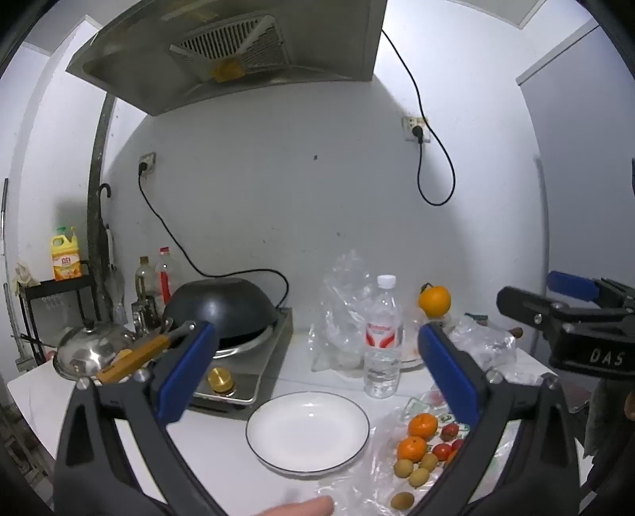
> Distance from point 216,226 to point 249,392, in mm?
Somewhere around 569 mm.
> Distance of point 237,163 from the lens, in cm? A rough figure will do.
72 cm or so.
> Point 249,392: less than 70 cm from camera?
Yes
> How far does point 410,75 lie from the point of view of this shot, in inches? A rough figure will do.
It's 18 in away.
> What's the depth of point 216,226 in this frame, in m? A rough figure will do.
It's about 0.75 m away.
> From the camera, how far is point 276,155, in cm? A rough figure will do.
It's 71 cm away.
